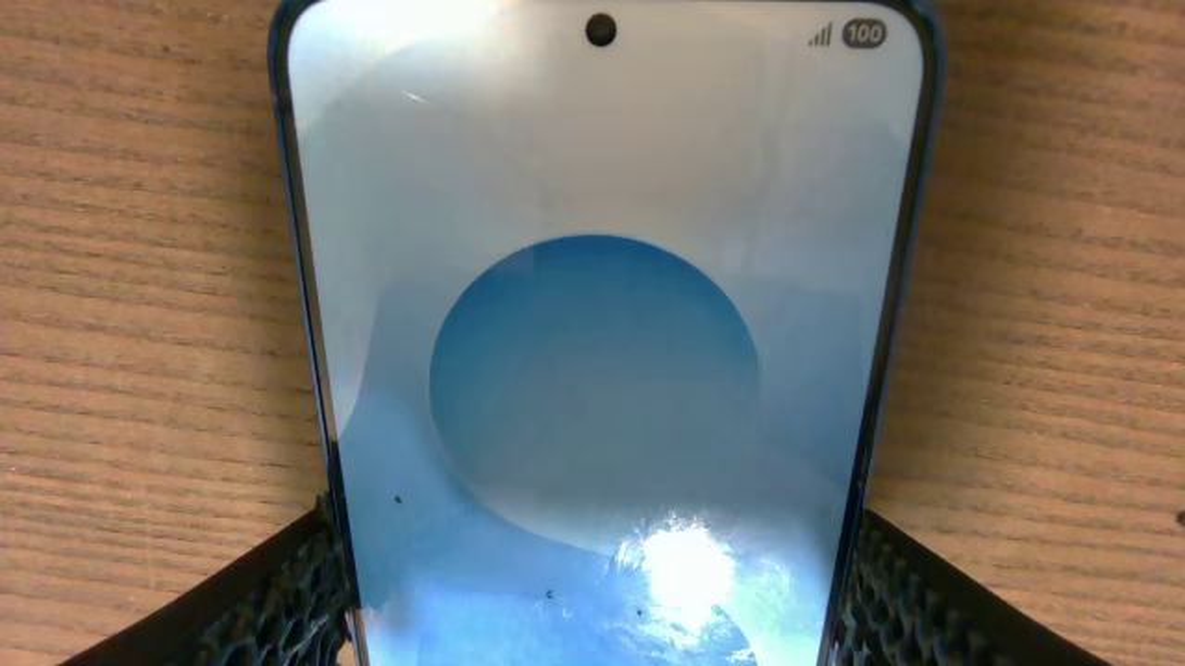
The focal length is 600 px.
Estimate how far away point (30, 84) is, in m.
0.08
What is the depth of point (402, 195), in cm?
7.2
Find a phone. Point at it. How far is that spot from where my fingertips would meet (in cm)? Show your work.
Where the fingertips would meet: pixel (591, 546), depth ≈ 9.5 cm
Phone: pixel (606, 178), depth ≈ 7.1 cm
Forward = object depth − fingertip depth = 7.1 − 9.5 = -2.4 cm
Right of the fingertips ≈ 0.2 cm
Down from the fingertips ≈ -5.2 cm
Distance = √(forward² + right² + down²) = √((-2.4)² + 0.2² + (-5.2)²) = 5.7 cm
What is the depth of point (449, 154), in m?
0.07
